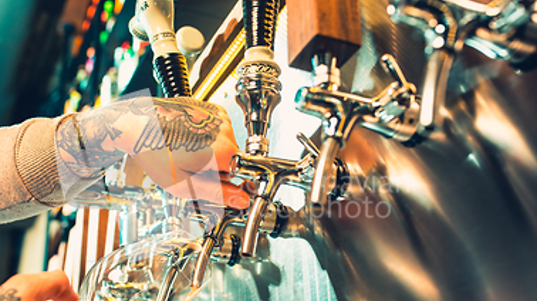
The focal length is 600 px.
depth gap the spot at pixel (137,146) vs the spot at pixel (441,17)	188 mm.
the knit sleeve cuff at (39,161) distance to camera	548 mm.
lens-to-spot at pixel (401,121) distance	355 mm.
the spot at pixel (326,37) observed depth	359 mm.
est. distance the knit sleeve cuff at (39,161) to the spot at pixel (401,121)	337 mm.
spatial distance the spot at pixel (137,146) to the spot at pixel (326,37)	209 mm.
